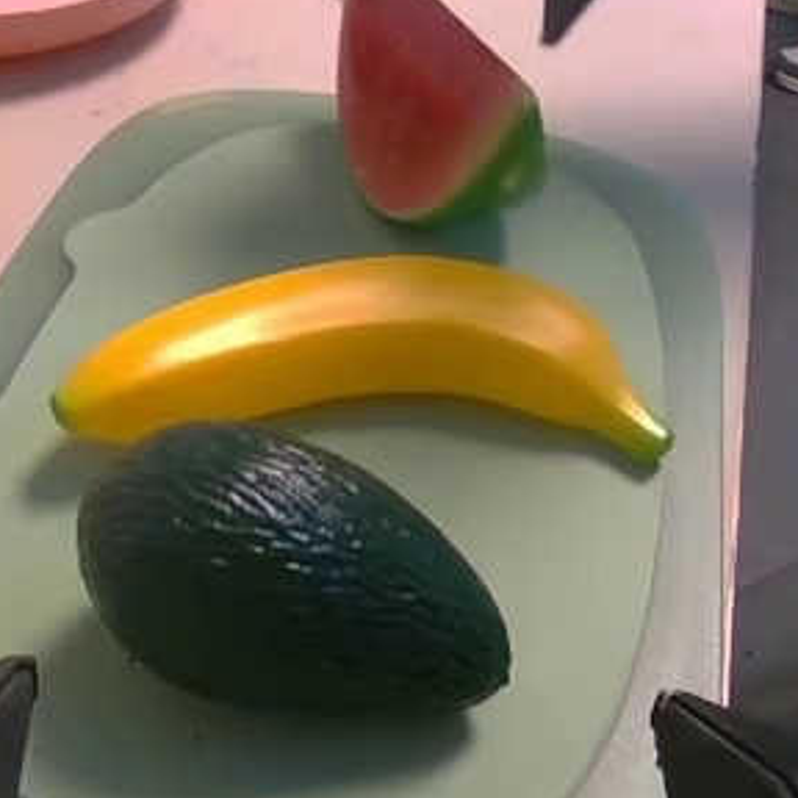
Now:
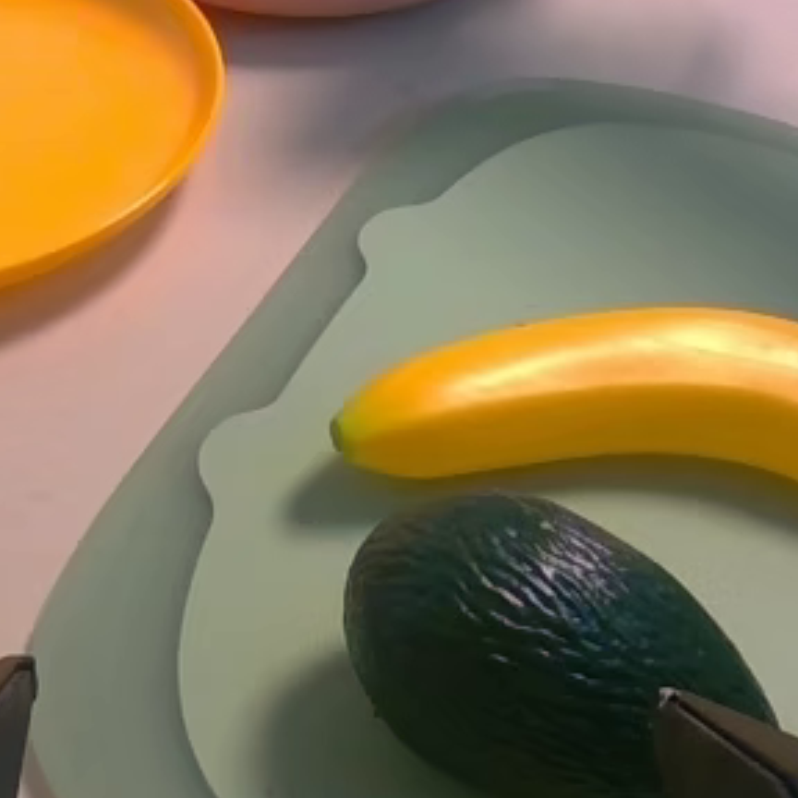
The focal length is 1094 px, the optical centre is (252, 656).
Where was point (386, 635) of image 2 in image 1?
[115, 564]
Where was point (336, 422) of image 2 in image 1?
[54, 397]
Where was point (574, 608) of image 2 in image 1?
[281, 505]
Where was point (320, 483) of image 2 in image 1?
[51, 463]
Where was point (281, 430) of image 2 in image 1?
[9, 422]
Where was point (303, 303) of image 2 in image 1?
[17, 307]
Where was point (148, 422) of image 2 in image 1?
out of view
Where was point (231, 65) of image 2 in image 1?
out of view
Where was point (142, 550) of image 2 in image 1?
out of view
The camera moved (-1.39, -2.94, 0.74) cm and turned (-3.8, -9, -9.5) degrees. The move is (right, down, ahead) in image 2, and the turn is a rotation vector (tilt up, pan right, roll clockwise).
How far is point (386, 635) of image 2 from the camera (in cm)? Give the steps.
In image 1: (115, 564)
Lens distortion: small
Corrected for the turn = (115, 564) rotated by (3.8, 9, 9.5) degrees = (310, 484)
Parallax in y = 484 - 635 = -151 px
Pixels from centre = 484 - 656 = -172 px
Depth = (focal length * move down - pixels from centre * move ahead) / parallax = (1094 * (-2.94) - (-172) * 0.74) / (-151) = (-3216.36 - (-127.28)) / (-151) = -3089.08 / (-151) = 20.5 cm
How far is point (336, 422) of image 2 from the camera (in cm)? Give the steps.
In image 1: (54, 397)
Lens distortion: small
Corrected for the turn = (54, 397) rotated by (3.8, 9, 9.5) degrees = (277, 308)
Parallax in y = 308 - 422 = -114 px
Pixels from centre = 308 - 656 = -348 px
Depth = (focal length * move down - pixels from centre * move ahead) / parallax = (1094 * (-2.94) - (-348) * 0.74) / (-114) = (-3216.36 - (-257.52)) / (-114) = -2958.84 / (-114) = 26.0 cm
